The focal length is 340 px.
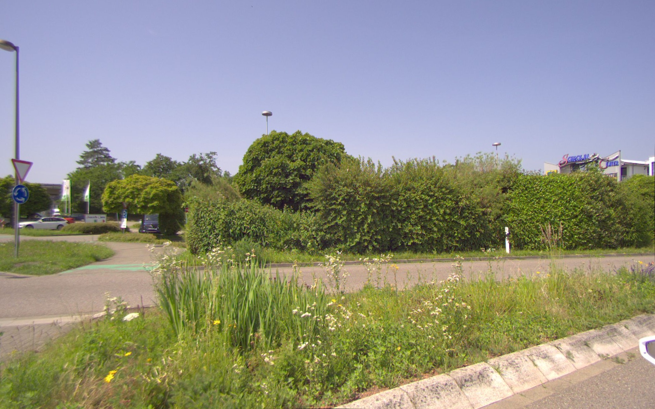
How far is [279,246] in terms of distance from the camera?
11815mm

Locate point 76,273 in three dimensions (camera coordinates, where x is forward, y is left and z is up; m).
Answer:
(8.65, 6.52, -1.65)

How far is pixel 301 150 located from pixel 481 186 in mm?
7659

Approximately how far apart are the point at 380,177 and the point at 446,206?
2.95 metres

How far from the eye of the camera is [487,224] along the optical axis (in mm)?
13940

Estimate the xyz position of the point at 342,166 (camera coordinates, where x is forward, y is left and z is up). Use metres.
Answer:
(12.84, -0.47, 1.49)

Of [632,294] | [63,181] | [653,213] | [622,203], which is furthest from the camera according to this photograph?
[63,181]

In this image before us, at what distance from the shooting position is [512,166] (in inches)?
619

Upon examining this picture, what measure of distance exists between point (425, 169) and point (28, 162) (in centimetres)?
1375

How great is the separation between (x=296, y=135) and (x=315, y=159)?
61.6 inches

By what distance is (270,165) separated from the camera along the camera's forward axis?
1400 cm

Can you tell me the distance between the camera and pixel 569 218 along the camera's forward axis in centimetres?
1520

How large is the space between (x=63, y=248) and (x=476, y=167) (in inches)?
704

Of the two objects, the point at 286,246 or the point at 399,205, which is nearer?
the point at 286,246

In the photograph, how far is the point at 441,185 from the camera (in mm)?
12966

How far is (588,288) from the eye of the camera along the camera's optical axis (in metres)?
5.67

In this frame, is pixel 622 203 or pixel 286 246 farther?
pixel 622 203

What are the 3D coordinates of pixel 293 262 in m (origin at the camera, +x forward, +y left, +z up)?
(10.51, 1.13, -1.68)

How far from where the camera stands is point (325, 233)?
11.9 m

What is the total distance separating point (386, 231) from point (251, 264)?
5112mm

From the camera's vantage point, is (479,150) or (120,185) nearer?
(479,150)

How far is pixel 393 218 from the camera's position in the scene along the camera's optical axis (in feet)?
40.3

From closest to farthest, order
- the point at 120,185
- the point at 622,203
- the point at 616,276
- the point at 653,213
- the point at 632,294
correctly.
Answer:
the point at 632,294 < the point at 616,276 < the point at 622,203 < the point at 653,213 < the point at 120,185
